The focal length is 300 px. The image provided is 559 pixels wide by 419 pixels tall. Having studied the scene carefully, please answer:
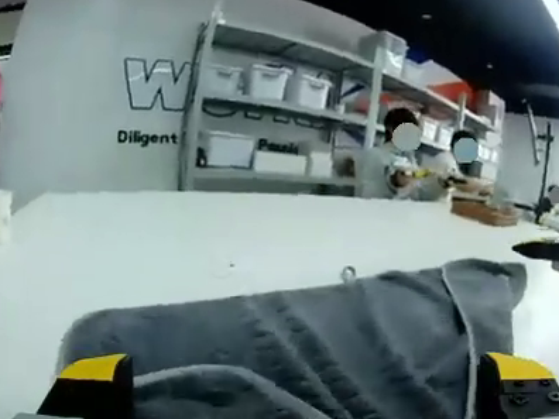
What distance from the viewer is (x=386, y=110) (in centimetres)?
310.2

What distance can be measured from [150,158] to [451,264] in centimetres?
242.3

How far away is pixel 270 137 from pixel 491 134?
388.2 cm

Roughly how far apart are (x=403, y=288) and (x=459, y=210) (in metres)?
1.058

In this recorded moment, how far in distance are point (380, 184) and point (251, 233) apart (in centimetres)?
118.1

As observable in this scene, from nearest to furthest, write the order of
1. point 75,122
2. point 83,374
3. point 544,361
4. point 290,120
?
1. point 83,374
2. point 544,361
3. point 75,122
4. point 290,120

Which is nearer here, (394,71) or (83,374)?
(83,374)

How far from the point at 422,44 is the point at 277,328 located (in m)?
4.147

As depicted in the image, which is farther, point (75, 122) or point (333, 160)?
point (333, 160)

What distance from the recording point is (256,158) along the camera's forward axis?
7.679ft

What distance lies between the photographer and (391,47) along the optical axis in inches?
97.08

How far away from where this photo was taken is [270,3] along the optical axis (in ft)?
8.003

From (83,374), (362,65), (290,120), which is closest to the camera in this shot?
(83,374)

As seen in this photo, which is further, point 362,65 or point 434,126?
point 434,126

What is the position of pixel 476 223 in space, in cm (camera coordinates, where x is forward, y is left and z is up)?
(103.0, -80.0, -4.7)

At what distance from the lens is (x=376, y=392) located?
189mm

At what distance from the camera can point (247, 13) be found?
2382 mm

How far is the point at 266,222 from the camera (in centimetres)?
68.6

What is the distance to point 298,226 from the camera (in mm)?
683

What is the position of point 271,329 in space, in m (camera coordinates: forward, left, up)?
(0.268, 0.009, -0.113)

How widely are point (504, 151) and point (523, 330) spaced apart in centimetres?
589.8

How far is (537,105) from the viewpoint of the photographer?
381.4 centimetres

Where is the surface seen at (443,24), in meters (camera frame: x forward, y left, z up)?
(2.569, -1.816, 2.175)
